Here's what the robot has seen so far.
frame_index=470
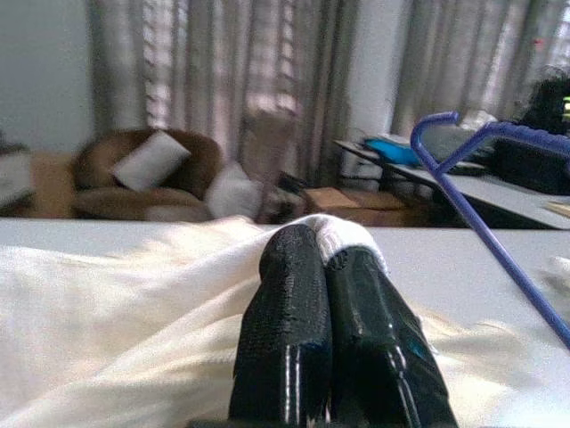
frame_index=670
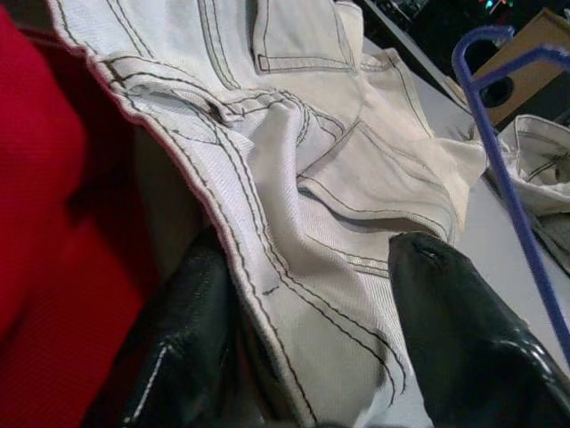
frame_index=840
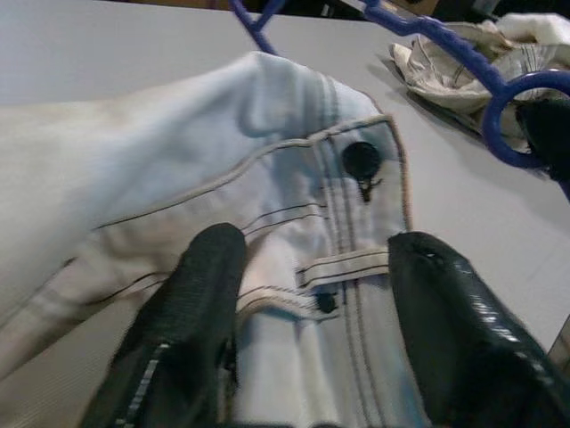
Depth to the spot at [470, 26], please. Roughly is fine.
About 23 inches
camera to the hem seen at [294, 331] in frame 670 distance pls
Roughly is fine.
About 3 inches
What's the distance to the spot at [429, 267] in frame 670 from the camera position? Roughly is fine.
About 3 inches
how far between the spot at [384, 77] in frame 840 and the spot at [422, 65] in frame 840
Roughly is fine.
About 3 inches
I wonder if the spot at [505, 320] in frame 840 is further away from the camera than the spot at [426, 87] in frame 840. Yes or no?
No
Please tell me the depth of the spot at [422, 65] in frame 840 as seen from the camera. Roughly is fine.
About 24 inches
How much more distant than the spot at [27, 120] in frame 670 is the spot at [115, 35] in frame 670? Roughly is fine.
About 1 inch
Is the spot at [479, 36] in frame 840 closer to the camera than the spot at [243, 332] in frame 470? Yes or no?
No
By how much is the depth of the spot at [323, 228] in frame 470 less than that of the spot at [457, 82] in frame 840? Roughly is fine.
19 inches
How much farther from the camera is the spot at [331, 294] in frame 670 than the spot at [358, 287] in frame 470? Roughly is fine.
1 inch
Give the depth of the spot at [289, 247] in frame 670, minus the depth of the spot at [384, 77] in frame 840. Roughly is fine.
-21 inches
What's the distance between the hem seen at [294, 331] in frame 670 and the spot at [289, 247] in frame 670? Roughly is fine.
About 1 inch
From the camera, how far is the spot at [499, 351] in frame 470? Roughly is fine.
About 14 inches
